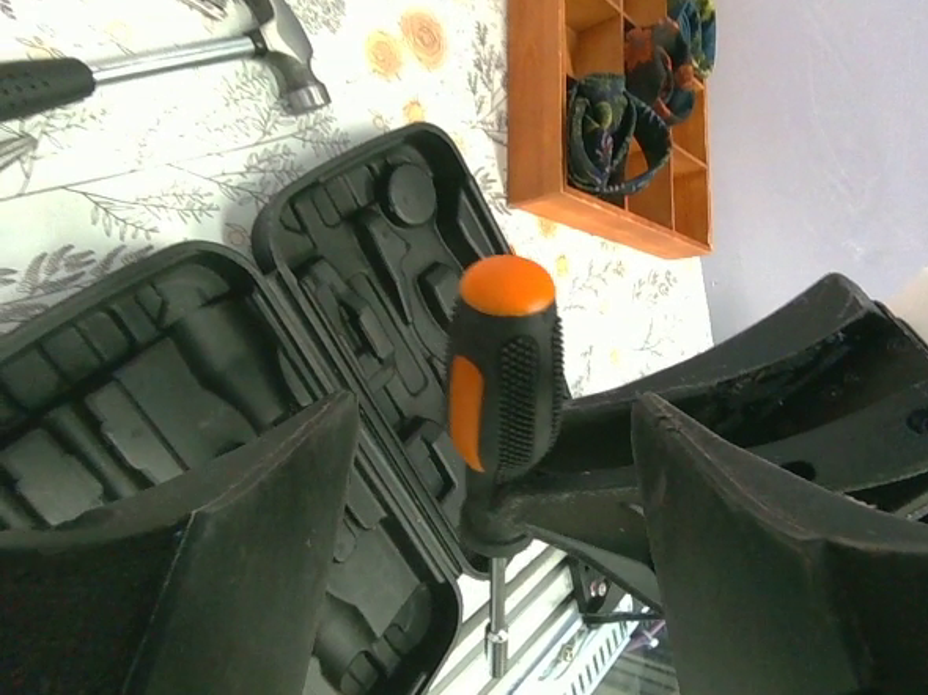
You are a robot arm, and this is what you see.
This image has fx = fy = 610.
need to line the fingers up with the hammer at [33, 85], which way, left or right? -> left
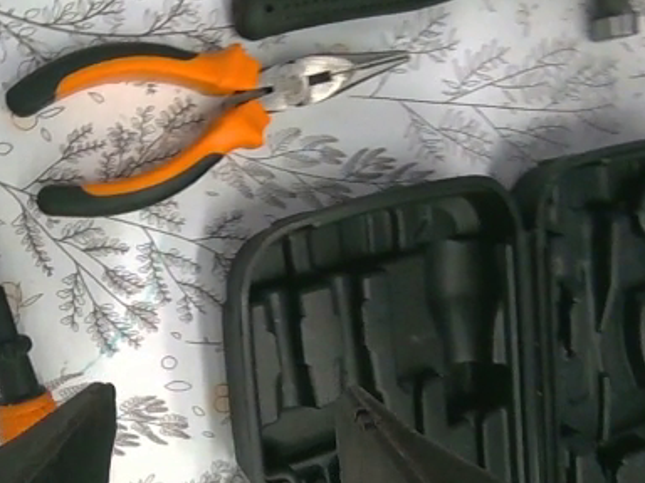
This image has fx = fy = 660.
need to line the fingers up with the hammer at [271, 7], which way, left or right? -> right
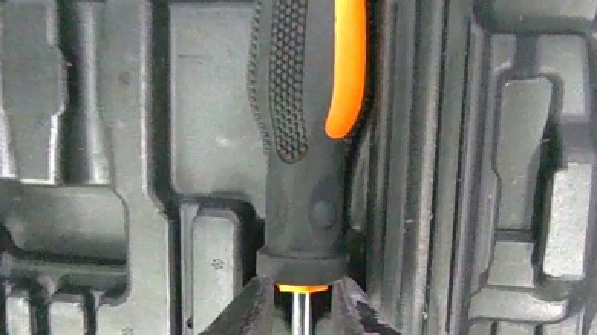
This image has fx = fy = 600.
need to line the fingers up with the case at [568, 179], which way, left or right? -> right
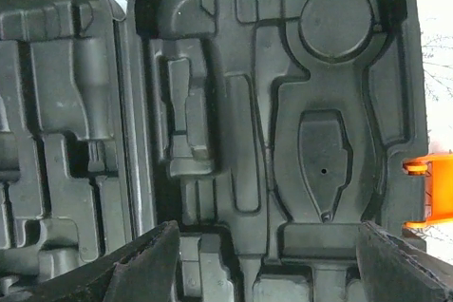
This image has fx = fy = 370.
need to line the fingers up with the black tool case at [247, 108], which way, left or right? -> left
